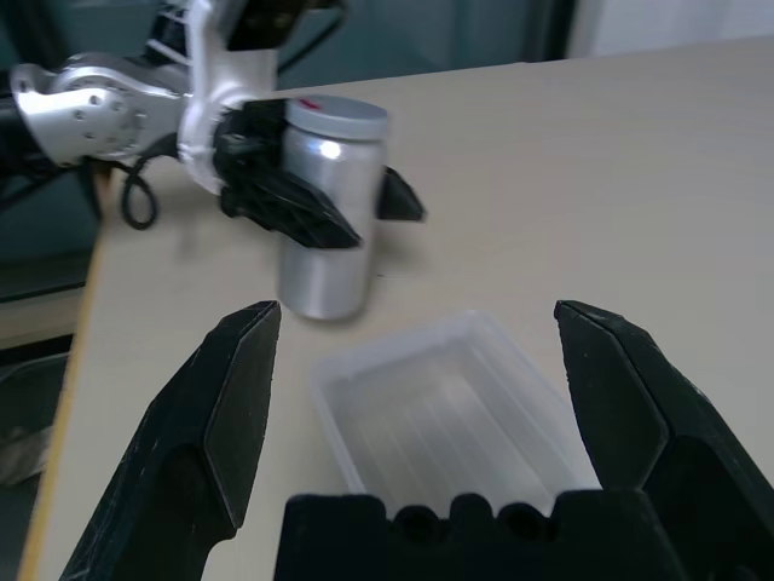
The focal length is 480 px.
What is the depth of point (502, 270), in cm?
36.6
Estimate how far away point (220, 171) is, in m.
0.27
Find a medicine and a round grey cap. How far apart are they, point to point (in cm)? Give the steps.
Medicine: pixel (334, 150), depth ≈ 25.4 cm
Round grey cap: pixel (329, 115), depth ≈ 24.7 cm
Offset in the image plane ≈ 1.6 cm
Depth offset = 25.4 - 24.7 = 0.7 cm
Total distance = sqrt(offset in the image plane^2 + depth offset^2) = sqrt(1.6^2 + 0.7^2) = 1.7 cm
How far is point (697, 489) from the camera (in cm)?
7.3
